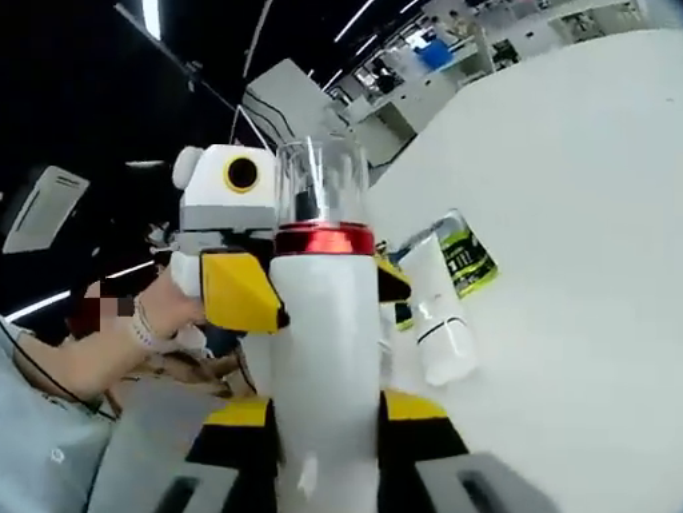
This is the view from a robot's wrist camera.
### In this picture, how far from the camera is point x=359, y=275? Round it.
About 10 cm.

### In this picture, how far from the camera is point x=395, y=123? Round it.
About 356 cm.

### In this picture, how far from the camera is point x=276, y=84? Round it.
About 400 cm.

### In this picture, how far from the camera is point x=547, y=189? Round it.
About 25 cm.

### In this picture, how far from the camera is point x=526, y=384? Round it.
About 14 cm.

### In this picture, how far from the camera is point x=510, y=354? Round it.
About 17 cm.

